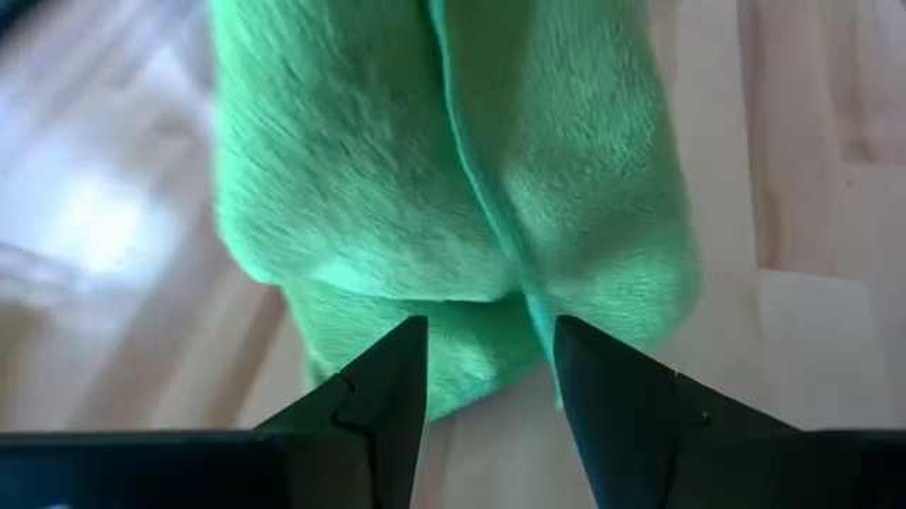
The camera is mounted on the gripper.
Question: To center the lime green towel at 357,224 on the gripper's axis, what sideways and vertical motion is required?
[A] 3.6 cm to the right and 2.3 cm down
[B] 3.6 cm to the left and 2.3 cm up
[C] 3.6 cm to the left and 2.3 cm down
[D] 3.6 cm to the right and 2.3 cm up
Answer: [B]

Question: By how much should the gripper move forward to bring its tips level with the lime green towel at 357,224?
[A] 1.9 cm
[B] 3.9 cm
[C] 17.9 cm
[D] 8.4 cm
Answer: [A]

